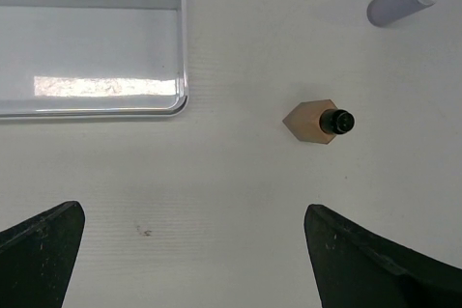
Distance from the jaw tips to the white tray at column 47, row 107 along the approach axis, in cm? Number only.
19.2
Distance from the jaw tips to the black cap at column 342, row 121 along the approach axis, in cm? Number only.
15.5
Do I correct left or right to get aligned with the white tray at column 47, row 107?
left
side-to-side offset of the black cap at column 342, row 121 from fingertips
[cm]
12.1 right
